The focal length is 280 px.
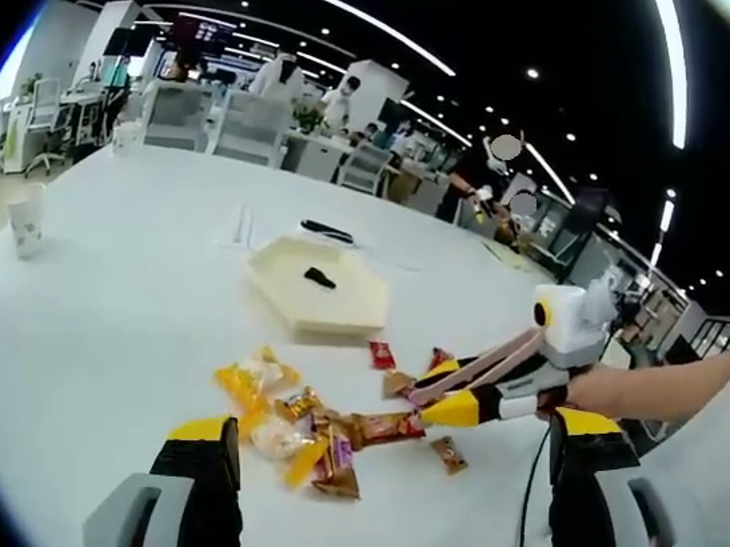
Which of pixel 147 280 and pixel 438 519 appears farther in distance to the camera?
pixel 147 280

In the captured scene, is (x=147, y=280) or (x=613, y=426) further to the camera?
(x=147, y=280)

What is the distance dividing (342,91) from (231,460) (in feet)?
13.845

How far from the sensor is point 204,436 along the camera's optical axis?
0.073m

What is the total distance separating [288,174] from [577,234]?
197.0cm

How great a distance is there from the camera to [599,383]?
0.601 ft

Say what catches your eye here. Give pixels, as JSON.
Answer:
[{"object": "paper cup", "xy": [27, 219]}, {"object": "white table", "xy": [104, 332]}]

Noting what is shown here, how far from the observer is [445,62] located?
3.191m

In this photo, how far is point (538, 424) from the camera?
324 mm

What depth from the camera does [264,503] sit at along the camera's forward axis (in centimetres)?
14.2

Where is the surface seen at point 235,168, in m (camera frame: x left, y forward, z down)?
(0.402, 0.764, -0.322)

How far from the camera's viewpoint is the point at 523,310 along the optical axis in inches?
29.83

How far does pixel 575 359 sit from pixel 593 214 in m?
1.989

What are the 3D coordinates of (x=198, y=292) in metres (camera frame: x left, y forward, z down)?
(0.200, 0.295, 0.021)

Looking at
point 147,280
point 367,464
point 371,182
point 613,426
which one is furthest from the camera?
point 371,182

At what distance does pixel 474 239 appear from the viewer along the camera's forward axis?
140.0cm

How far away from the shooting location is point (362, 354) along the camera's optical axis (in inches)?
13.04

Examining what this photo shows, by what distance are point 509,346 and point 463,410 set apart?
77 millimetres
